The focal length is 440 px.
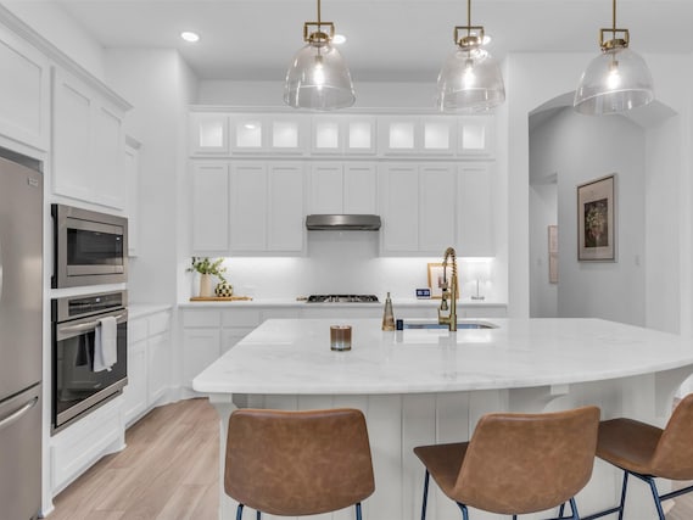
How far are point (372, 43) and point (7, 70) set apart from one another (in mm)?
2877

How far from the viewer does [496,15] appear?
11.5 feet

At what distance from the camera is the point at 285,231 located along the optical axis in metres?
4.49

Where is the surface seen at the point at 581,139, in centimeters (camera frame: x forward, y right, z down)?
(534, 284, -146)

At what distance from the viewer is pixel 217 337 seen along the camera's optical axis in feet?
13.7

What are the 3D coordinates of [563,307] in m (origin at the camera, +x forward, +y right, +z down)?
(5.82, 2.86, 0.63)

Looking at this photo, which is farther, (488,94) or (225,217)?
(225,217)

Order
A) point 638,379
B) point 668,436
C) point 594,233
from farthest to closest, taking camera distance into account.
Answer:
point 594,233, point 638,379, point 668,436

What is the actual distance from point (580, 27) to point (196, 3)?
3.11 meters

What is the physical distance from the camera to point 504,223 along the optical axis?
428 cm

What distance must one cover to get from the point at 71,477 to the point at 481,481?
2320 millimetres

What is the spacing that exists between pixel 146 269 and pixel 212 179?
1.09 metres

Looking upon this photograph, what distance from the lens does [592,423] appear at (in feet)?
4.15

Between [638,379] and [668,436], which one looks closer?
[668,436]

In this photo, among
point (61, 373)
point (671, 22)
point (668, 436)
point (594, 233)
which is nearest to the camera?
point (668, 436)

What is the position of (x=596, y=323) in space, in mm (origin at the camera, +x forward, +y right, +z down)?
(2564, 1450, 368)

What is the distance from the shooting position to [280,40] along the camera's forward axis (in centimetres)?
396

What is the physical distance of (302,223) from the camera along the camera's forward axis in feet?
14.7

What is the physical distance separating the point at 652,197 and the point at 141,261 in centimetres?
496

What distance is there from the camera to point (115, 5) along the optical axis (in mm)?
3423

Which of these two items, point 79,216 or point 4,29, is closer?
point 4,29

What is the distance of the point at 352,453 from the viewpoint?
1238mm

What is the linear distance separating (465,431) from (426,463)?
1.05ft
